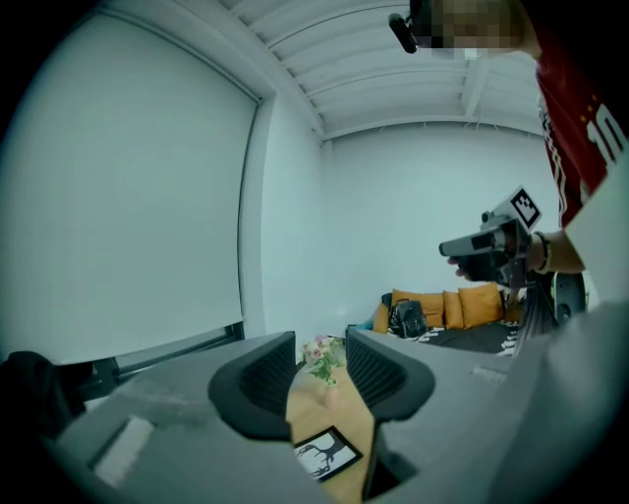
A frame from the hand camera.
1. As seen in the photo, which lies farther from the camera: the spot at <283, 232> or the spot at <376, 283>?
The spot at <376, 283>.
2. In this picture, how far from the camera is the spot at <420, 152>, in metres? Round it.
1.3m.
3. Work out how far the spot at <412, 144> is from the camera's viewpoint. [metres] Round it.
1.4m.
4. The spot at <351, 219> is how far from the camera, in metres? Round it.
1.7m.
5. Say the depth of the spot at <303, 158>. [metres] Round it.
1.3m.
